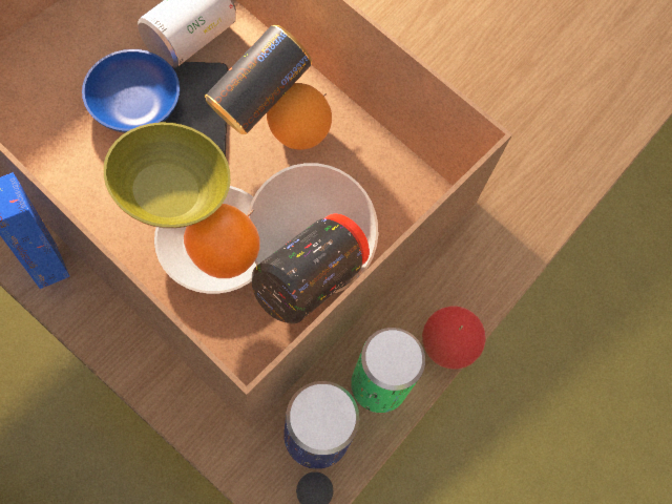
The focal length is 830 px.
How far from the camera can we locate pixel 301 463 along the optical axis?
35.66 inches

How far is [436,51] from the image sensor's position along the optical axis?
1144 millimetres

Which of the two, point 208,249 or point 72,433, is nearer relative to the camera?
point 208,249

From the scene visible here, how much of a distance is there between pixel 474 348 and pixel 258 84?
1.269ft

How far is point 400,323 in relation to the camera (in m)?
0.991

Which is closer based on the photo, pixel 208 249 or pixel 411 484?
pixel 208 249

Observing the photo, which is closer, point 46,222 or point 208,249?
point 208,249

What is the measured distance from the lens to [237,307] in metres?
0.981

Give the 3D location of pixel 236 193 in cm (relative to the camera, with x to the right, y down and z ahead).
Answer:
(-12.0, -7.1, 101.2)

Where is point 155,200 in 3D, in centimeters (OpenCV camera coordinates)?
(-19.3, -5.6, 89.4)

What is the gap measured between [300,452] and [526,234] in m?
0.410

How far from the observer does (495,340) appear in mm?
1921

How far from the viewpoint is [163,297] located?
3.208 ft

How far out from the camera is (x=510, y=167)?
1.084 metres

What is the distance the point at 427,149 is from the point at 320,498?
0.444 metres

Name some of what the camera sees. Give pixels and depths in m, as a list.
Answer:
- can [185, 26]: 1.039 m
- jar [310, 268]: 0.885 m
- ball [314, 488]: 0.873 m

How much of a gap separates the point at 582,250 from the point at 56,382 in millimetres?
1258

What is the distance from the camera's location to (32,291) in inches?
38.25
